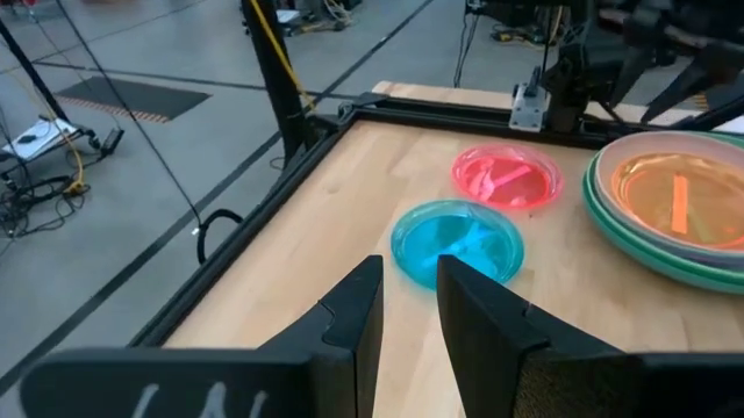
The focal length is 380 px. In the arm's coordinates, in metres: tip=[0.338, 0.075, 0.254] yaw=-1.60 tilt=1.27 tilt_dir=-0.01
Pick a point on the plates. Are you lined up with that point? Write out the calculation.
Plates: at (457, 242)
Spot straight below the gripper: below the picture
Gap right in the picture ≈ 0.078 m
Gap up in the picture ≈ 0.280 m
Picture right, in the arm's axes = (cos(yaw), sin(yaw)) = (cos(-1.60), sin(-1.60)) = (-0.029, -1.000)
Picture up, in the arm's axes = (-sin(yaw), cos(yaw)) = (1.000, -0.029)
Move = gap right × picture right + gap up × picture up = 0.078 × (-0.029, -1.000) + 0.280 × (1.000, -0.029) = (0.278, -0.086) m
Target = tip + move = (0.338, 0.075) + (0.278, -0.086) = (0.616, -0.011) m
Distance to move = √(0.278² + (-0.086)²) = 0.291 m
Lined up (within 0.02 m)? 0.291 ≥ 0.02, so no
